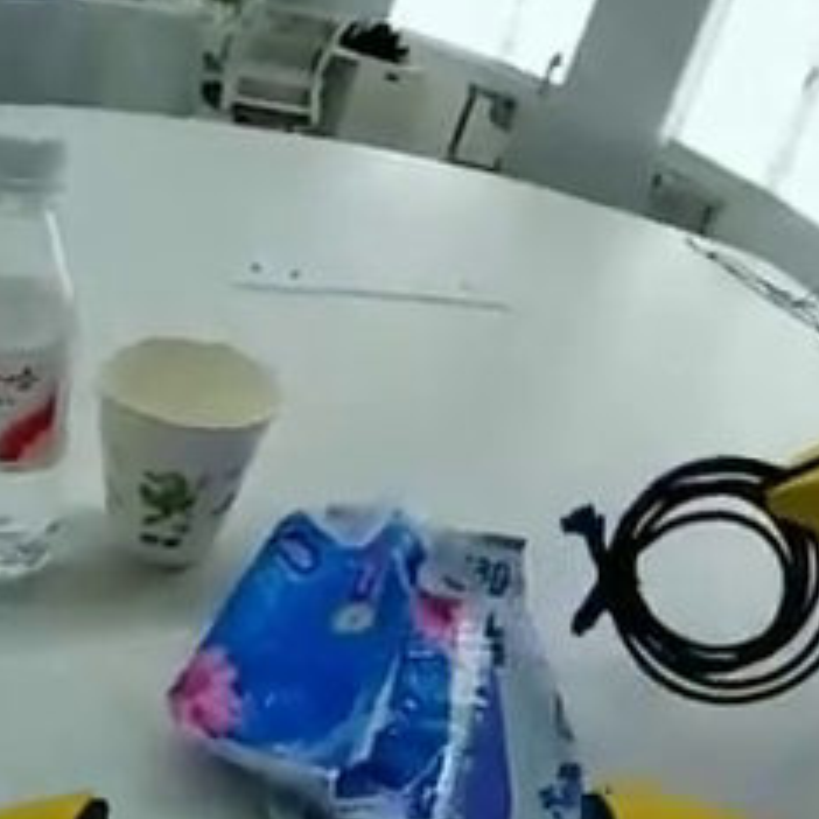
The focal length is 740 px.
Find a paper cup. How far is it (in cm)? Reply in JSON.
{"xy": [211, 425], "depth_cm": 29.1}
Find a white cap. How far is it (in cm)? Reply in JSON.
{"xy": [1, 162], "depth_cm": 18.8}
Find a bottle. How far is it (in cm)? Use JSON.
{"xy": [1, 302], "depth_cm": 20.7}
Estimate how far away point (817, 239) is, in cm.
221.6
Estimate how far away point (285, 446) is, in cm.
41.2
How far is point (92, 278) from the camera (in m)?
0.508
